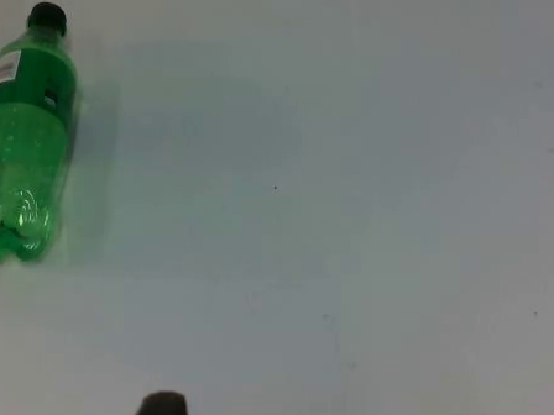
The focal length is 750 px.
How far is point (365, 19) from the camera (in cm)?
65.1
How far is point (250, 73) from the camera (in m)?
0.610
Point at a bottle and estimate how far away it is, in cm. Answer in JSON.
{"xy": [6, 203], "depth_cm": 46.8}
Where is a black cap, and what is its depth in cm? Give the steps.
Pixel: (47, 16)
Edge pixels: (30, 12), (66, 21)
Span in the image = sqrt((66 - 30)^2 + (21 - 12)^2) = 37 px
Real span: about 2.8 cm
Distance = focal length * real span / span in the image = 750 * 2.8 / 37 = 56.8 cm
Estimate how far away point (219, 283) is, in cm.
47.8
